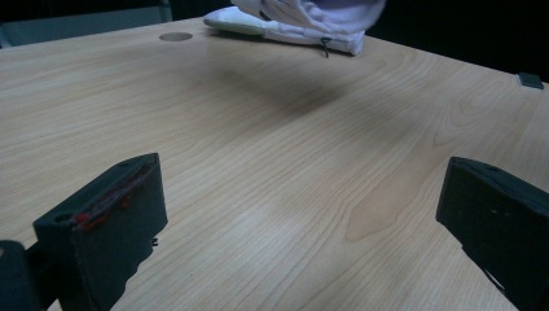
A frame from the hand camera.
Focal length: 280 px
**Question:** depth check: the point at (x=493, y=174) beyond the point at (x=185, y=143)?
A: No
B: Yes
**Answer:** A: No

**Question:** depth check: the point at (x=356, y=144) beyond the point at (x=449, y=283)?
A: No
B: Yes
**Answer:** B: Yes

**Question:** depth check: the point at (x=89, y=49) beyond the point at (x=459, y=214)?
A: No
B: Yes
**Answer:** B: Yes

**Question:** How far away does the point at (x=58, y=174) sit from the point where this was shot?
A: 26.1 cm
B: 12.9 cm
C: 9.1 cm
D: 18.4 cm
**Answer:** D: 18.4 cm

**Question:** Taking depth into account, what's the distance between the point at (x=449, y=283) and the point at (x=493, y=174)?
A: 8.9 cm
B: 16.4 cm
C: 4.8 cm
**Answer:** A: 8.9 cm

